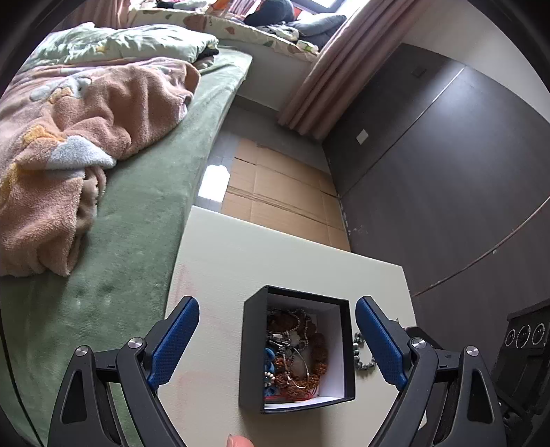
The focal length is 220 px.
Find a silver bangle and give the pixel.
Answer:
[298, 355]

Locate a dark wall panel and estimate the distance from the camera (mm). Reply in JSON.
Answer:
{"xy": [449, 171], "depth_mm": 640}

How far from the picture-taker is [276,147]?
1.372 meters

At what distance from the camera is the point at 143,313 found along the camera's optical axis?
16.9 centimetres

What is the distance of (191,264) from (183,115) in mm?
302

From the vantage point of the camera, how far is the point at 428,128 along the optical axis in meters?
0.761

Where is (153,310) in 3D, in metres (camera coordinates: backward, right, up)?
(-0.177, -0.122, -0.085)

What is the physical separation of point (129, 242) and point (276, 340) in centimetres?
18.9

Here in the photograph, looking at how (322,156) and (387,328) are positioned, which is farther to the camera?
(322,156)

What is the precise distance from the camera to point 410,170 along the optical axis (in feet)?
2.769

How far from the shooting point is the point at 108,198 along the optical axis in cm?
21.1

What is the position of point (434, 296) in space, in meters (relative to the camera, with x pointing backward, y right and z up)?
(-0.582, 0.574, -0.252)

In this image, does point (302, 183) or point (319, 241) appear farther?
point (302, 183)

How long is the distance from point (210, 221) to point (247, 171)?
87.1cm

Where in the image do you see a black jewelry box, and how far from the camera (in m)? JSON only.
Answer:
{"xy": [253, 351], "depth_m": 0.164}

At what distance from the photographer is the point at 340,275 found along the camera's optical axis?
0.321m

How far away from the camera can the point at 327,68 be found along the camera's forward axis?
113.7cm

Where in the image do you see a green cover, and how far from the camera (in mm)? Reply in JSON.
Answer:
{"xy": [135, 240], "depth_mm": 205}

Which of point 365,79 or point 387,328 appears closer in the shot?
point 387,328

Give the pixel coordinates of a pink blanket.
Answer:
(65, 143)

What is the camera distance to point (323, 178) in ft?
4.613

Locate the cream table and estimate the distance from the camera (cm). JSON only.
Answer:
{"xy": [281, 261], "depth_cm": 28.6}

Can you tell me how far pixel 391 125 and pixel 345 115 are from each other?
0.590m
